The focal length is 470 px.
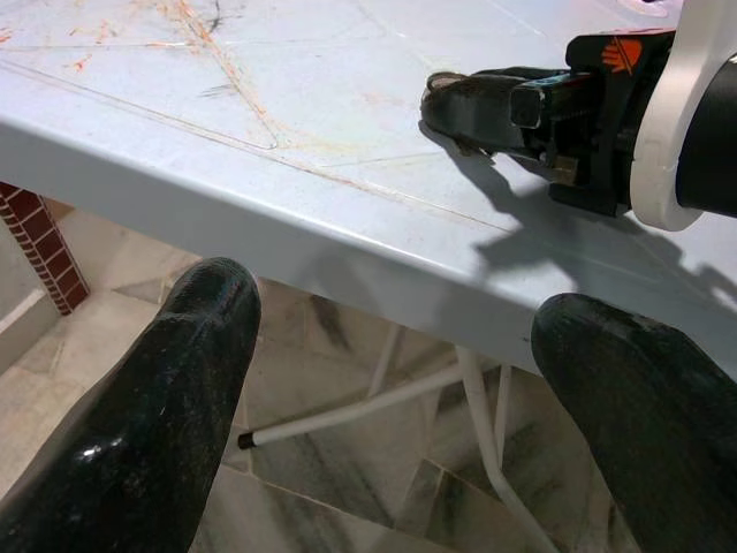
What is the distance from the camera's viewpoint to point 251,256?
0.193 metres

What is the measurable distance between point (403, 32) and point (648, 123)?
0.668ft

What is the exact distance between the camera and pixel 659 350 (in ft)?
0.227

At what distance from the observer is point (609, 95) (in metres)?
0.144

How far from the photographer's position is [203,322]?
7.4 centimetres

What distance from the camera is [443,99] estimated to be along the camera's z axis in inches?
8.13

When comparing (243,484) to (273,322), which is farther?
(273,322)

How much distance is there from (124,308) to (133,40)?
0.773m

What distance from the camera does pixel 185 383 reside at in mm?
64

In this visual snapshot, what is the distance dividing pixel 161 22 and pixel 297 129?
11.5cm

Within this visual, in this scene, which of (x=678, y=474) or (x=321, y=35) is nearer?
(x=678, y=474)

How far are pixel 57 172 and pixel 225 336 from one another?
0.545 ft

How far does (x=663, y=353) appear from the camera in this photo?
0.225 feet

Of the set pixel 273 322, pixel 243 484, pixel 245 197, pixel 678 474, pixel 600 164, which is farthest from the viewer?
pixel 273 322

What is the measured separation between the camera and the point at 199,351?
0.225 feet

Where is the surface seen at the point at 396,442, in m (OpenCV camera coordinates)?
(0.046, 0.298, 0.850)

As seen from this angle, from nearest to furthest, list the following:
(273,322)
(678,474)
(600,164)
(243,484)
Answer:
(678,474), (600,164), (243,484), (273,322)

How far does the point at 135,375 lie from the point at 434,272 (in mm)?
124

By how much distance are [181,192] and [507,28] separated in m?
0.270

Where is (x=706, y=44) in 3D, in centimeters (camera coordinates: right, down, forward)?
(8.9, -6.3, 12.3)

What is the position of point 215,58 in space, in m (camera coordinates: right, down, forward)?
(-0.079, -0.113, 0.236)

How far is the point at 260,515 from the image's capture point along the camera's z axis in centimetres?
77.7

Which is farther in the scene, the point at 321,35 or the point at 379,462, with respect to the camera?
the point at 379,462
